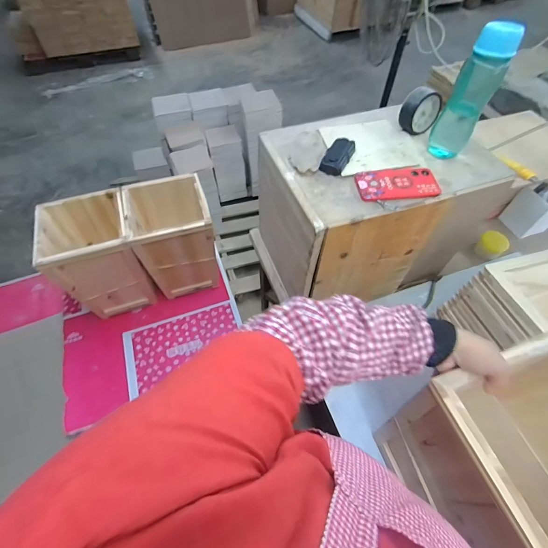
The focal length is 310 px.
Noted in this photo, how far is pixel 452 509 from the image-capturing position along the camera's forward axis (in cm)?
46.9

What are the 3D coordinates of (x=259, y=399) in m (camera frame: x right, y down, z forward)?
(-0.010, 0.084, 0.208)

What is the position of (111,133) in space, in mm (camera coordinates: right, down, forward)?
(-1257, -1083, 2402)

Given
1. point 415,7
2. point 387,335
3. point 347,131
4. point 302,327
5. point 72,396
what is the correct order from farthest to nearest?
1. point 415,7
2. point 72,396
3. point 347,131
4. point 387,335
5. point 302,327

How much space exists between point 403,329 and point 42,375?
2358 mm

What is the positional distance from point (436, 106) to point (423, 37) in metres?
0.956

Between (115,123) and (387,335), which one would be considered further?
(115,123)

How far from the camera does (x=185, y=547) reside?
11.0cm

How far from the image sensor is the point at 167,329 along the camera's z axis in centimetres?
113.6

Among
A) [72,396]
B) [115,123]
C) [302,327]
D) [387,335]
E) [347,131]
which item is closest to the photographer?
[302,327]

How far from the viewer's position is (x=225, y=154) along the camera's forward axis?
169.5 centimetres

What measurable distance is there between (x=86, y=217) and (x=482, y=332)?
116.5 centimetres

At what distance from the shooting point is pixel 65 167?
232.8 centimetres

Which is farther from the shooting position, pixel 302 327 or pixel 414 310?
pixel 414 310

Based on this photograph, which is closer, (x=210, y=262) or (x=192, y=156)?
(x=210, y=262)

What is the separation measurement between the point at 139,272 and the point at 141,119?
1.921 m

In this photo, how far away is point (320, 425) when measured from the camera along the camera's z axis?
0.711 m

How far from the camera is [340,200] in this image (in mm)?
616

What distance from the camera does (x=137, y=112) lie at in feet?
7.960

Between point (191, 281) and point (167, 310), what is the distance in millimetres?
167

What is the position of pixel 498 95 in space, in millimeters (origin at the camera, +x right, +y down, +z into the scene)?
(1202, -952, 1663)

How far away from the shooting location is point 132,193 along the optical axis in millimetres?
1010

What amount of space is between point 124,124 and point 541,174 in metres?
2.618
